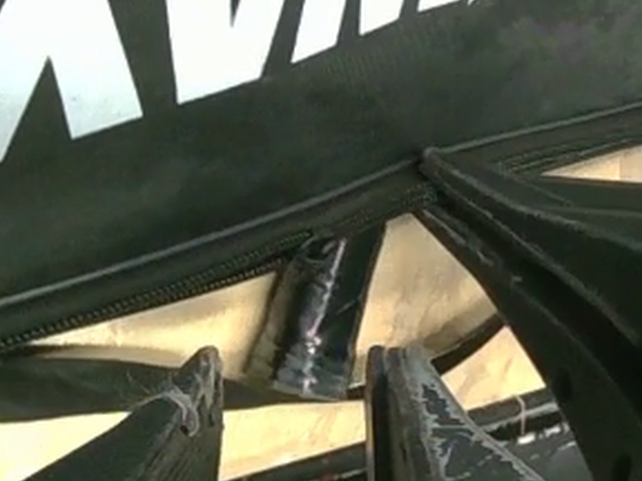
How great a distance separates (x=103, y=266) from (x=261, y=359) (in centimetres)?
6.7

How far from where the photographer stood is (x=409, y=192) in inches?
10.72

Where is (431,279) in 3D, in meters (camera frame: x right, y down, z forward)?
(0.038, 0.013, 0.326)

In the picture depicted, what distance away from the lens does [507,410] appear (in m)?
0.361

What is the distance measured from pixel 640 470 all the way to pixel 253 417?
0.126m

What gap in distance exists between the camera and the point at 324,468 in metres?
0.308

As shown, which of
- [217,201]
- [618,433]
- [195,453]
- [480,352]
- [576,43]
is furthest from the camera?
[480,352]

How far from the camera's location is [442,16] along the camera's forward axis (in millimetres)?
266

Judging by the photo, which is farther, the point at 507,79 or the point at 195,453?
the point at 507,79

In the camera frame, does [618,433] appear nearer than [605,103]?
Yes

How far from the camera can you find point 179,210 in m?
0.237

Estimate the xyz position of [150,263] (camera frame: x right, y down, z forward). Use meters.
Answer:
(-0.042, 0.006, 0.237)

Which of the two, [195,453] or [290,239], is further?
[290,239]

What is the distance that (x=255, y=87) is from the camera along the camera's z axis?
0.778 ft

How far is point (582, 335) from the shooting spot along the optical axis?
0.742ft

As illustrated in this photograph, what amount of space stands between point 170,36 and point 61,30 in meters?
0.026

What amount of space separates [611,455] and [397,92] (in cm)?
11.3

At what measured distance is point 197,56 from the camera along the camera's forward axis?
22.5 cm

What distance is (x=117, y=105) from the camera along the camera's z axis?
8.52 inches

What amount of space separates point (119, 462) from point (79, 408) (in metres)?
0.157

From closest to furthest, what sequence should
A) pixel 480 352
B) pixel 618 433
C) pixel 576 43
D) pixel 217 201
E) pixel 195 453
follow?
pixel 195 453 → pixel 618 433 → pixel 217 201 → pixel 576 43 → pixel 480 352

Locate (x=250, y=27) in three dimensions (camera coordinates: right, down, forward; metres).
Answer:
(-0.017, -0.051, 0.230)

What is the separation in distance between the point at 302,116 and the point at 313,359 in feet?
0.228
